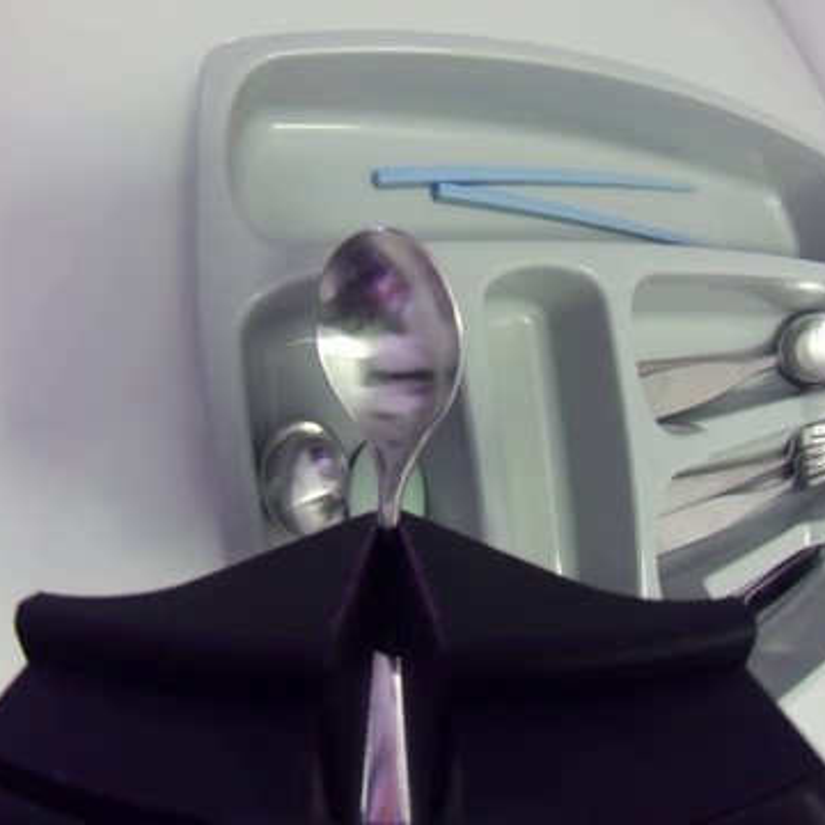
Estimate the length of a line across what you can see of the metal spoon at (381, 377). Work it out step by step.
Physical size ≈ 2.7 cm
Endpoints: (337, 393), (460, 349)
Size in the image = √((460 − 337)² + (393 − 349)²) = 131 px
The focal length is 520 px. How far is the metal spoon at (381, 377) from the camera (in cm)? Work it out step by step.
Depth = focal length × physical size / size in the image = 520 × 2.7 / 131 = 10.7 cm
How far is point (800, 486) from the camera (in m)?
0.224
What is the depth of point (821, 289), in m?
0.200
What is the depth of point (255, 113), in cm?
15.9
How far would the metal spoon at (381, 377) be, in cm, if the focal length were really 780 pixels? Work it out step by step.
Depth = focal length × physical size / size in the image = 780 × 2.7 / 131 = 16.1 cm
